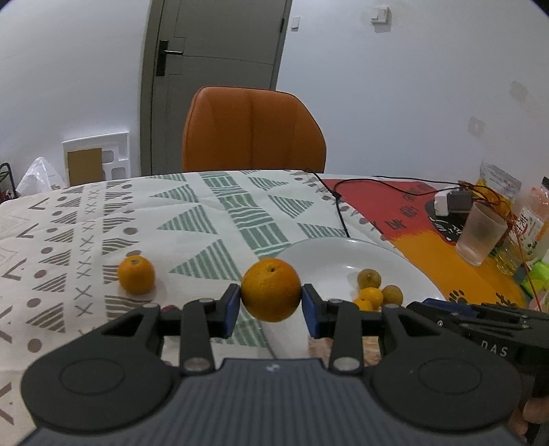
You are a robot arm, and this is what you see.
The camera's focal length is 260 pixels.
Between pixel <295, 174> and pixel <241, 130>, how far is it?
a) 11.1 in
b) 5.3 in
a)
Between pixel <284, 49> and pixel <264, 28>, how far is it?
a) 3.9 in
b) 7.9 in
b)
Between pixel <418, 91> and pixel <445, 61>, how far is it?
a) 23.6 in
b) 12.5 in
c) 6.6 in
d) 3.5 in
c)
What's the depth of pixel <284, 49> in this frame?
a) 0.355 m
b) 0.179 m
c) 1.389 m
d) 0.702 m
c)
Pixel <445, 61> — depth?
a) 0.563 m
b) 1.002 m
a)
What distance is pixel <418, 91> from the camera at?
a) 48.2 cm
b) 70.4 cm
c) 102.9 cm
b)
